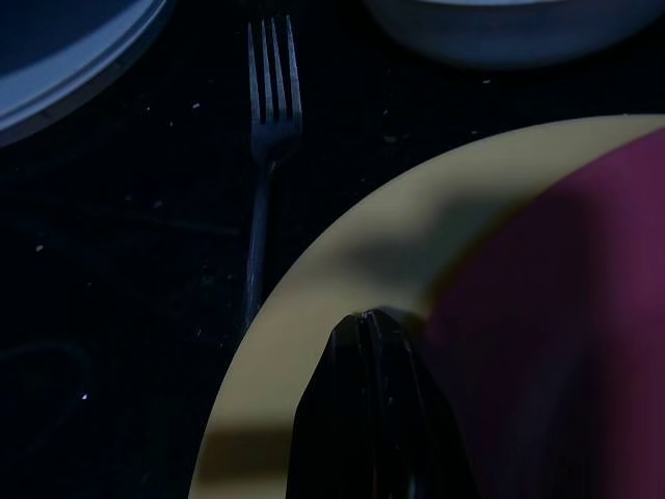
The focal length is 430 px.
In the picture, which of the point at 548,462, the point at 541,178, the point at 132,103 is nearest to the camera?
the point at 548,462

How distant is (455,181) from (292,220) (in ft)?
0.194

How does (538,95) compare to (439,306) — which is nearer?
(439,306)

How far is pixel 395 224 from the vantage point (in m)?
0.122

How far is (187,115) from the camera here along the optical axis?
0.645 ft

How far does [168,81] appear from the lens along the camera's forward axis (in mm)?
212

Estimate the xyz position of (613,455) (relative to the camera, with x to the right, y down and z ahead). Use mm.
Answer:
(63, 48, 94)

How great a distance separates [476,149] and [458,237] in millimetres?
29

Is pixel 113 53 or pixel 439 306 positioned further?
pixel 113 53

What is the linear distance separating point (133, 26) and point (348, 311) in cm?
20.6

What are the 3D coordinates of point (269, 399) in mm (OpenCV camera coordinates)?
(-17, 39, 107)

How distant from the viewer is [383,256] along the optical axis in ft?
0.391

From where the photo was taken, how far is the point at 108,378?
143mm

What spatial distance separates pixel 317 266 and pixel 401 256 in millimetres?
24

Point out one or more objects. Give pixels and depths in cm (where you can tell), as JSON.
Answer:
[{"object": "yellow plate", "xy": [343, 271], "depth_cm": 11.9}, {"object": "pink plate", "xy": [561, 311]}]

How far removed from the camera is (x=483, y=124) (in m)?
0.155

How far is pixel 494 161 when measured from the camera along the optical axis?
0.123m

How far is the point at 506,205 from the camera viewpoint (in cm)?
11.7
